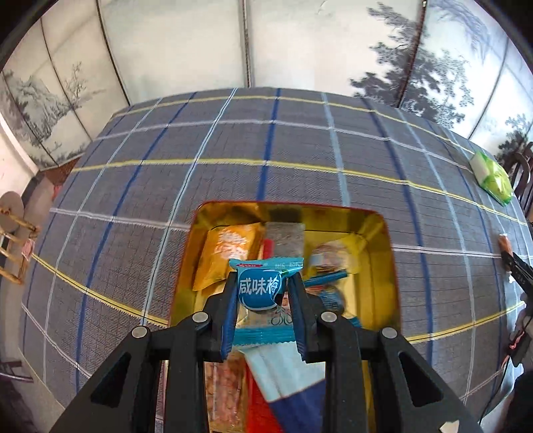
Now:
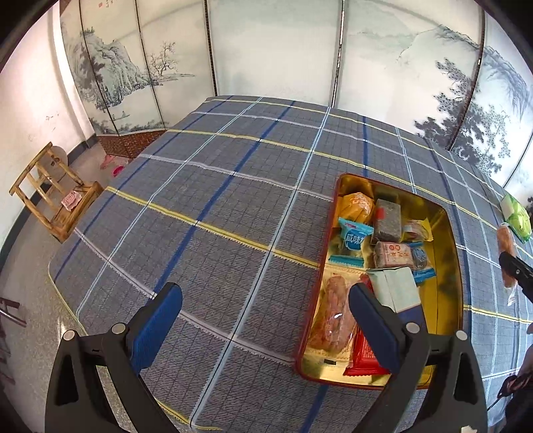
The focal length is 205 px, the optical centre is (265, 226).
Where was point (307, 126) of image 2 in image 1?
[199, 124]
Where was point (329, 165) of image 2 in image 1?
[214, 175]
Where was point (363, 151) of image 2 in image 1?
[266, 139]
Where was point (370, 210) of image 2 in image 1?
[247, 250]
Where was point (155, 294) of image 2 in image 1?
[78, 364]
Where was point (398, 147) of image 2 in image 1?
[321, 119]
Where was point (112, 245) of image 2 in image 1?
[44, 318]
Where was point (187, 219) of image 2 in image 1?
[80, 287]
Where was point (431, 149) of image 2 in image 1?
[372, 110]
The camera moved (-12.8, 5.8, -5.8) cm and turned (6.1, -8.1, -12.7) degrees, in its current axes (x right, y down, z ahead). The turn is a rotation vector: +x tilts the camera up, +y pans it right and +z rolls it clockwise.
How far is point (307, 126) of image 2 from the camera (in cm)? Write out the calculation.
Match in image 1: (199, 124)
Lens distortion: too large to triangulate
Estimated depth: about 42.1 cm
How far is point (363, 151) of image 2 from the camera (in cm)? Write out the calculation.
Match in image 1: (266, 139)
Lens distortion: too large to triangulate
Estimated depth: about 36.3 cm
